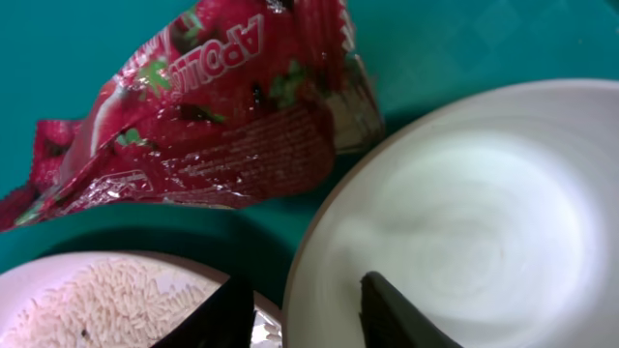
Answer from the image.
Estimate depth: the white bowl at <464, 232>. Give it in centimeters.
Depth: 11.5 centimeters.
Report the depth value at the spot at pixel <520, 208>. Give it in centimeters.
Maybe 11.1 centimeters.
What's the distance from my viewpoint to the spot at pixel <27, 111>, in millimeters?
Around 126 millimeters.
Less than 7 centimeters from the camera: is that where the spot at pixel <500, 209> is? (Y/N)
N
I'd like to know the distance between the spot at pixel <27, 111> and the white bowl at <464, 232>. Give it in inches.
They're about 7.0 inches apart.
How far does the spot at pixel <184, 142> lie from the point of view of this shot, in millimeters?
Somewhere near 91 millimeters.
